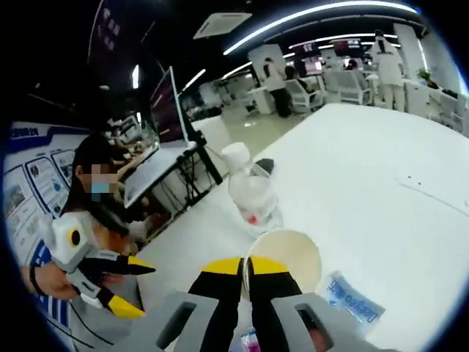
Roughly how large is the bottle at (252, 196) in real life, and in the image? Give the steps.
Physical span ≈ 12.1 cm
Edges: (235, 142), (263, 228)
Span in the image = √((263 − 235)² + (228 − 142)²) = 90 px
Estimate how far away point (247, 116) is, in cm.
425.9
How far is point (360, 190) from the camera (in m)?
0.255
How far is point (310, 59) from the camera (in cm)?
225.2
